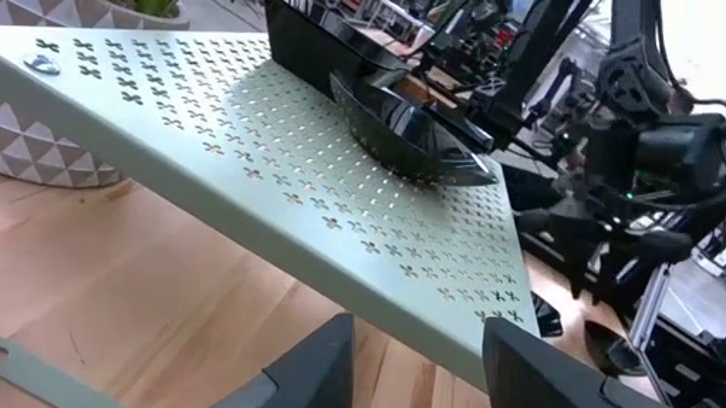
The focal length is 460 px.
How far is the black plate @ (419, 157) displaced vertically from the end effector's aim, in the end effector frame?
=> Up by 2.6 cm
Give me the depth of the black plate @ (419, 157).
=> Approx. 22.2 cm
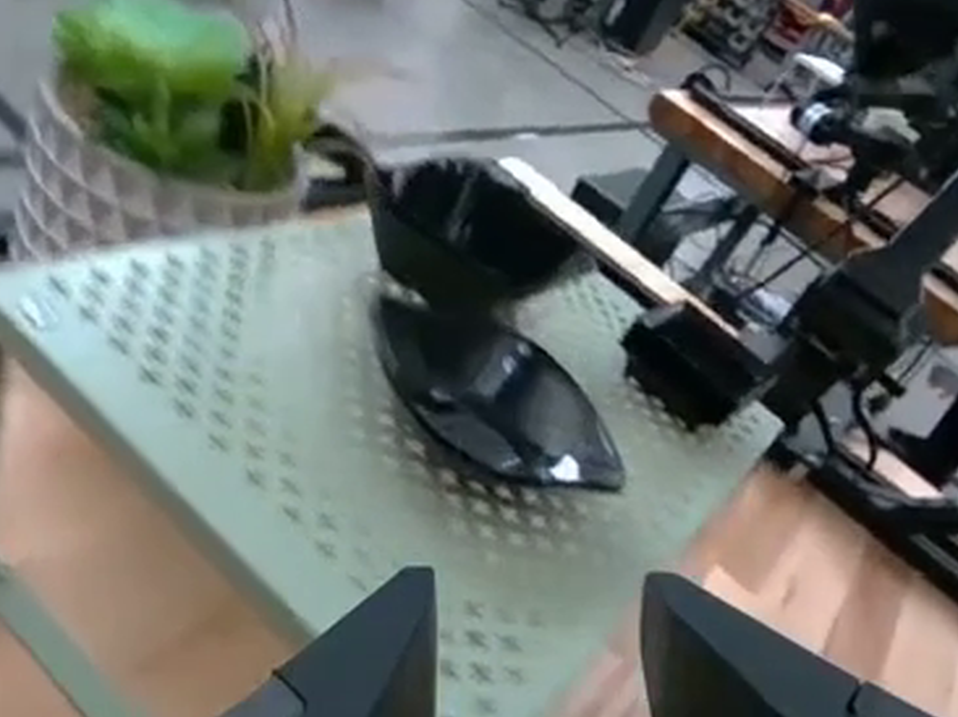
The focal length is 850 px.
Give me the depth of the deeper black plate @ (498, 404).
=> Approx. 29.9 cm
